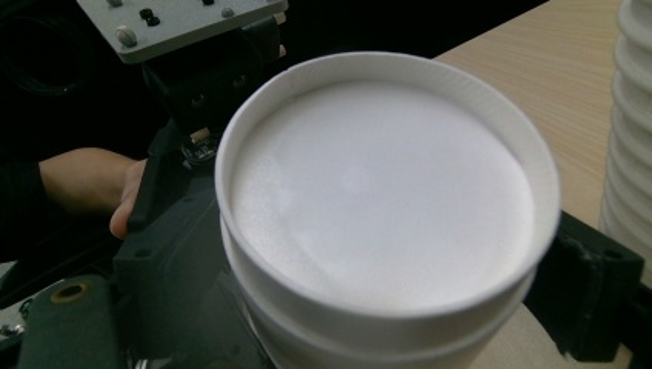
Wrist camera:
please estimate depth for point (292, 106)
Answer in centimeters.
8 centimeters.
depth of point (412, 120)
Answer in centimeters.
7 centimeters.
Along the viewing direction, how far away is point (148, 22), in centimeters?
12 centimeters.
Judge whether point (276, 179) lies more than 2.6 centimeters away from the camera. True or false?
True.
